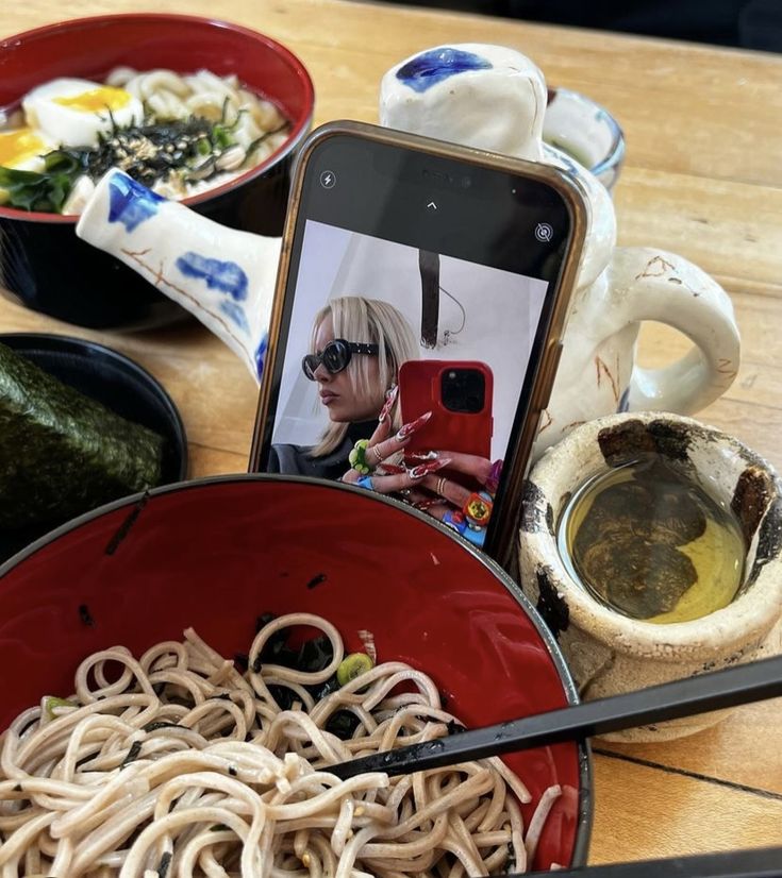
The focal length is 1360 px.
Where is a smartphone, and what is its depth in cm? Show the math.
Position in the image: (415, 298)
Opposite edges: (342, 476), (469, 151)
Size in the image = √((469 - 342)² + (476 - 151)²) = 349 px
Actual size ≈ 9.6 cm
Depth = focal length · actual size / size in the image = 1360 · 9.6 / 349 = 37.4 cm
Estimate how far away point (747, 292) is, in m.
0.520
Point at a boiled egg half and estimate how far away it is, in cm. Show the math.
Position in the image: (79, 111)
Opposite edges: (25, 111), (143, 111)
Size in the image = 143 - 25 = 118 px
Actual size ≈ 4.9 cm
Depth = focal length · actual size / size in the image = 1360 · 4.9 / 118 = 56.5 cm
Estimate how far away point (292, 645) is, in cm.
39.8
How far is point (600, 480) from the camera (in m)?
0.398
